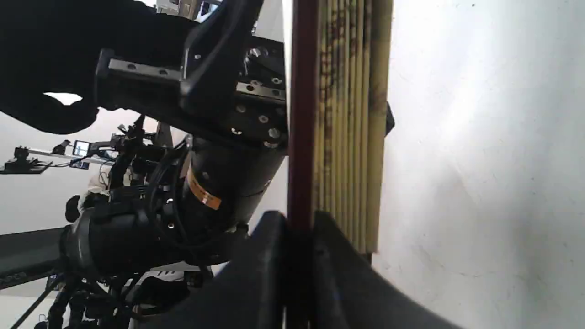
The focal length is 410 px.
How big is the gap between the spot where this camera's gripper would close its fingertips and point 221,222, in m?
0.159

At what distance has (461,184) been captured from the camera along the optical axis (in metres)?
0.264

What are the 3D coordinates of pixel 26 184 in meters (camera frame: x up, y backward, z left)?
(-0.343, -3.356, 2.166)

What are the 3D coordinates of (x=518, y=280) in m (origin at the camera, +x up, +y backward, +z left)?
(-0.071, -0.215, -0.114)

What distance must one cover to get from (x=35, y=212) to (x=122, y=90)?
3834 mm

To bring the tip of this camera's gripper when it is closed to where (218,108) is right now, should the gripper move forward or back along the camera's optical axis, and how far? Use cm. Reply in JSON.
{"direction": "forward", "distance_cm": 7.9}

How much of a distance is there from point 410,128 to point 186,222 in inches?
7.08

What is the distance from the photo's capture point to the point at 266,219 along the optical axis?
10.9 centimetres

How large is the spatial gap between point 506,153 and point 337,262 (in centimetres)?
18.7

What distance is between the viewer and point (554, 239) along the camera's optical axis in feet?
0.661

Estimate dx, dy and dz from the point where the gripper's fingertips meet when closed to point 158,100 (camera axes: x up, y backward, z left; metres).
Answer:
(0.049, -0.080, 0.067)

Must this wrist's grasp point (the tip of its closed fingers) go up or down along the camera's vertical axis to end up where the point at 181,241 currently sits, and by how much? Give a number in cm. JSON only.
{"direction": "down", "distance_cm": 3.8}

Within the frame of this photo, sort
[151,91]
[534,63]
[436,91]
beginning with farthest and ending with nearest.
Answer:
[436,91], [534,63], [151,91]

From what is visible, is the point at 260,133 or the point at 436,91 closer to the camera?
the point at 260,133

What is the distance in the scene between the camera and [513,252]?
0.724 feet

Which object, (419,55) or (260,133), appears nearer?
(260,133)

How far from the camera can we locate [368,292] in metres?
0.073

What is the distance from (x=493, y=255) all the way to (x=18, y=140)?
3706 millimetres

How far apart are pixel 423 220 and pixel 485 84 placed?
99 mm

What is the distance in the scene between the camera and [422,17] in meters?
0.338

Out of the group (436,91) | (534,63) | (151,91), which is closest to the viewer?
(151,91)

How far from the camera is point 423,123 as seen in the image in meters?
0.310

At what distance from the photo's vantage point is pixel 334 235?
0.099 meters

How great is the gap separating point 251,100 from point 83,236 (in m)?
0.174

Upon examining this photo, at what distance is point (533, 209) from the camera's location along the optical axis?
215 mm

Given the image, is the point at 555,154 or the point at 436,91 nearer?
the point at 555,154

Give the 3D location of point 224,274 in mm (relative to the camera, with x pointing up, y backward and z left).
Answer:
(-26, -81, 14)
